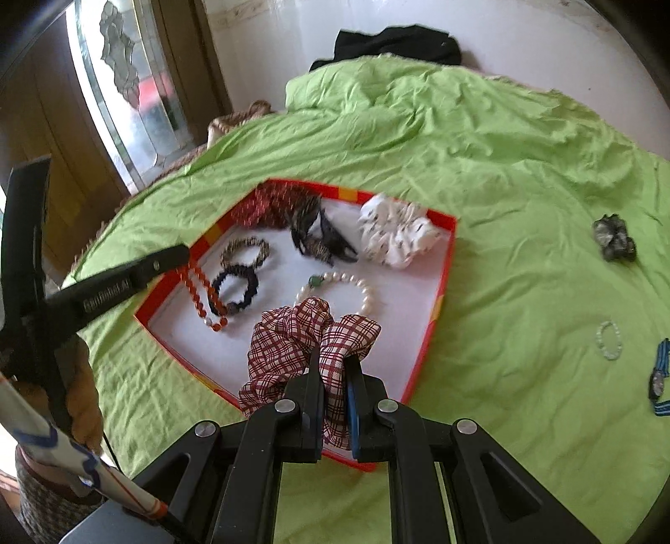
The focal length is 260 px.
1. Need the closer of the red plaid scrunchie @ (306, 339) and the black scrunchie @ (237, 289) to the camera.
That would be the red plaid scrunchie.
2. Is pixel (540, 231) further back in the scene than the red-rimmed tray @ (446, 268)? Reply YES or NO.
YES
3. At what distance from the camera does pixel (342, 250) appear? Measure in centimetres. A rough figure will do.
Its depth is about 24 cm.
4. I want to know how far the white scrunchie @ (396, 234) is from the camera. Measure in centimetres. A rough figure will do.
It's about 24 cm away.
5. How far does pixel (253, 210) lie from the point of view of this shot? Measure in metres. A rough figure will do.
0.29 m, roughly.
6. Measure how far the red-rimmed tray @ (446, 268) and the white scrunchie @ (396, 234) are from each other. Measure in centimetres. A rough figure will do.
Close to 6 cm.
